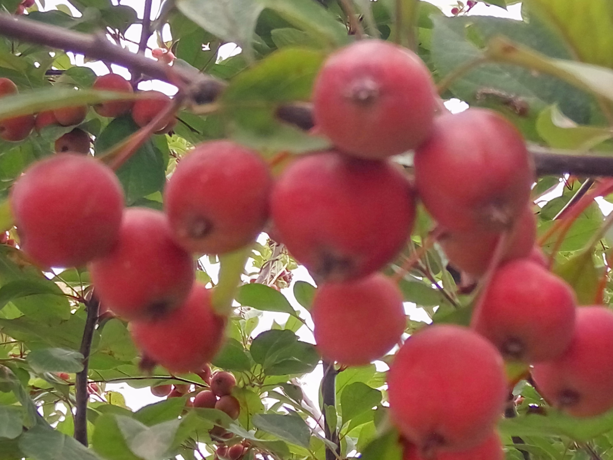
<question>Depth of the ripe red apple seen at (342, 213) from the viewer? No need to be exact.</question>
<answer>~19 cm.</answer>
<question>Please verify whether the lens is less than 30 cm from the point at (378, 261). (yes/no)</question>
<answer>Yes.</answer>
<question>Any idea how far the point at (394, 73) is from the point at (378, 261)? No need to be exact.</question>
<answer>~4 cm.</answer>
